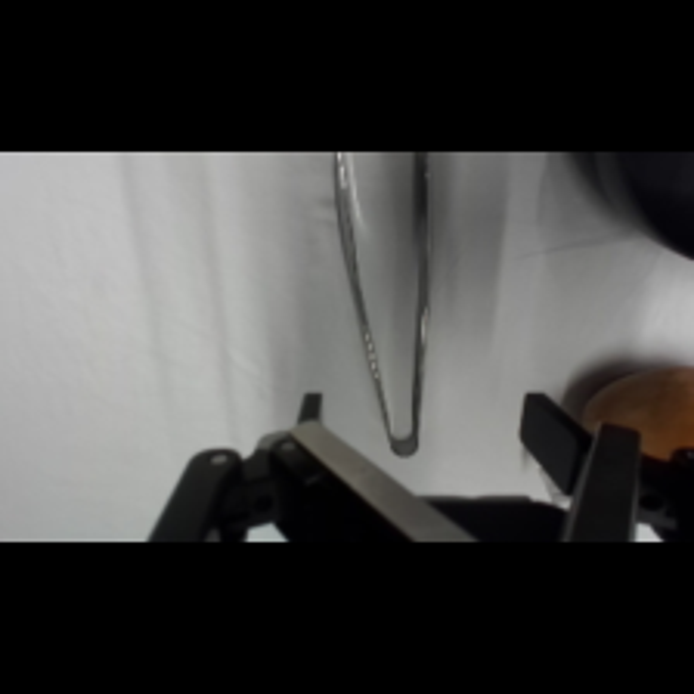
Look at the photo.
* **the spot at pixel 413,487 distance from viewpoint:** 0.31 metres
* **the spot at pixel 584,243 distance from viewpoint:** 0.25 metres
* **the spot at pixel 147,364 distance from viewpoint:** 0.29 metres
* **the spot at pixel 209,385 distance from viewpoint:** 0.30 metres
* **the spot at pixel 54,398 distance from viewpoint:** 0.31 metres
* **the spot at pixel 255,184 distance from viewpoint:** 0.25 metres
